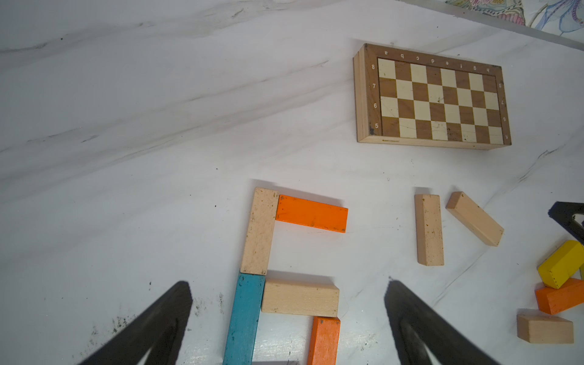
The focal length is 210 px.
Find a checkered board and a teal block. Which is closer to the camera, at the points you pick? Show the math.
Checkered board: pixel (430, 100), depth ≈ 28.6 cm
Teal block: pixel (240, 338), depth ≈ 21.4 cm
Comparison: 21.4 < 28.6
Closer: teal block
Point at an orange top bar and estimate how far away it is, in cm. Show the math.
Position in the image: (303, 212)
Edges: (277, 207), (346, 220)
Size in pixels = √((346 − 277)² + (220 − 207)²) = 70 px
True size ≈ 8.7 cm
Depth = focal length × true size ÷ size in pixels = 210 × 8.7 ÷ 70 = 26.1 cm
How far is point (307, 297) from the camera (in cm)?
23.4
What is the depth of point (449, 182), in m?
0.312
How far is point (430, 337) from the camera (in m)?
0.068
